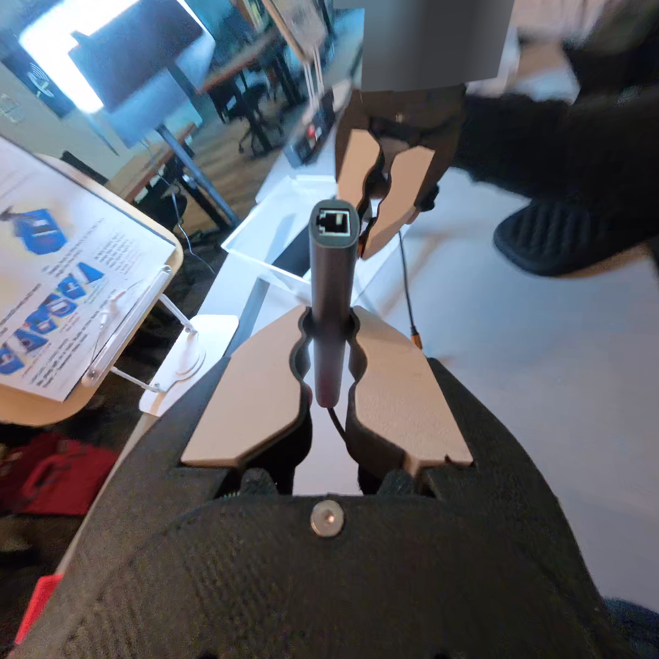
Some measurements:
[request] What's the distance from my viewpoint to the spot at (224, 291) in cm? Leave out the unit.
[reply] 65.5
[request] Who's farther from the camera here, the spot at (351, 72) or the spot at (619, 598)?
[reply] spot at (351, 72)
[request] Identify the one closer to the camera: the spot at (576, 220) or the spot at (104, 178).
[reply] spot at (576, 220)
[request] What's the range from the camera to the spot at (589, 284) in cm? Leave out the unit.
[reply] 32.7
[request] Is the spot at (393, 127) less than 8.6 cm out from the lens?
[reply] no
